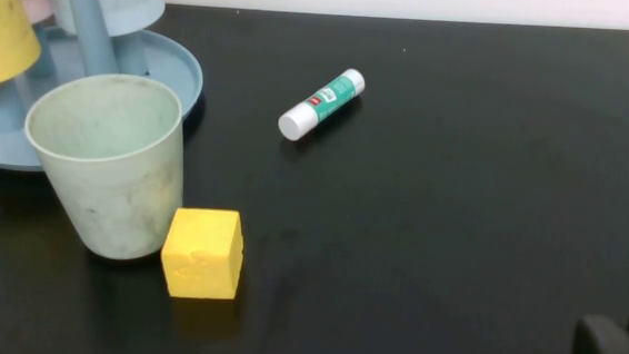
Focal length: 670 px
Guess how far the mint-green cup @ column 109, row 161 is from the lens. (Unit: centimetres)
33.9 cm or so.

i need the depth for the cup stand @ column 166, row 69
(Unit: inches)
I'd estimate 21.2 in.

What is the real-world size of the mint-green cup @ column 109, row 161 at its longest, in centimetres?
Best guess, 10.6 cm.

